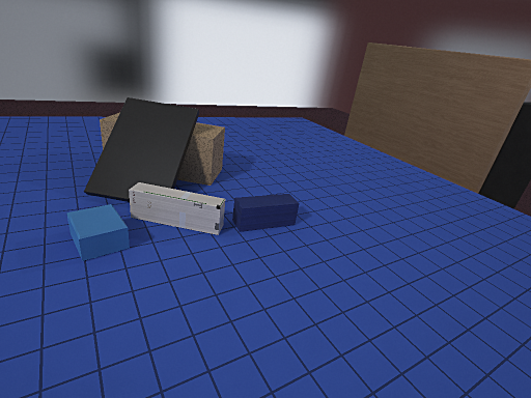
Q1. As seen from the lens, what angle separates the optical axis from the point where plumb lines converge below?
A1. roughly 63 degrees

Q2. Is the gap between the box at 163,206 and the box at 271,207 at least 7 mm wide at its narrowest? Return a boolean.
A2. true

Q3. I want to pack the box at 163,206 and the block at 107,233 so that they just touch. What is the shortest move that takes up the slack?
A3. roughly 15 mm

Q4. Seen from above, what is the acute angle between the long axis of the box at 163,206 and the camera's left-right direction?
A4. roughly 9 degrees

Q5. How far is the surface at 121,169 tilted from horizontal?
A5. roughly 40 degrees

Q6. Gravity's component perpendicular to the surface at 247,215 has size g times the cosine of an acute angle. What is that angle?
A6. roughly 90 degrees

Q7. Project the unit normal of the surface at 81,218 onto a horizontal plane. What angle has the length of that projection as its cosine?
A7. roughly 90 degrees

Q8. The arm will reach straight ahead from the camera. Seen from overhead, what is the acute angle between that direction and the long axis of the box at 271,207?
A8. roughly 62 degrees

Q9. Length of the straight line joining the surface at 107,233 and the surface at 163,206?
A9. roughly 52 mm

